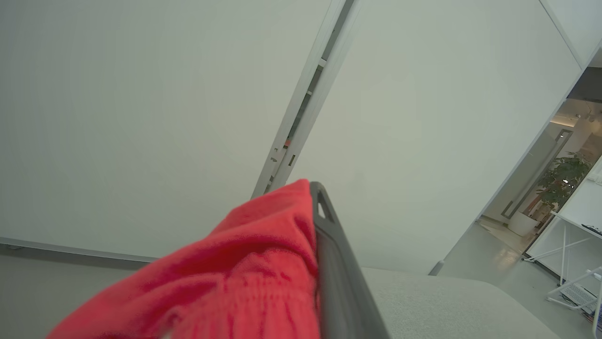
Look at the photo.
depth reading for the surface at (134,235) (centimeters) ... 62.1
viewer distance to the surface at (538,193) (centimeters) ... 322.6
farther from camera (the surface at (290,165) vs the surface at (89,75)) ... surface at (290,165)
